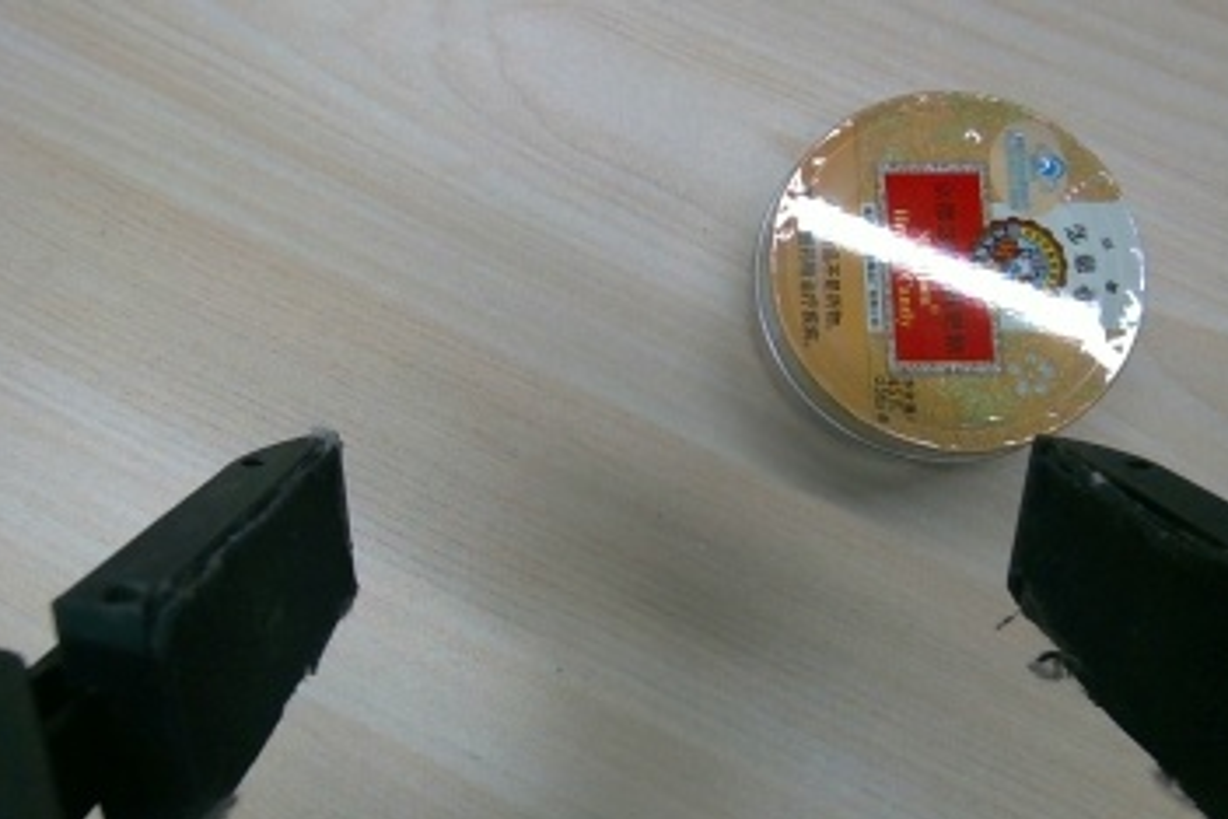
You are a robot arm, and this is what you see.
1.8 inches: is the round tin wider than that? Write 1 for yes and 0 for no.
1
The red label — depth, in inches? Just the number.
5.5
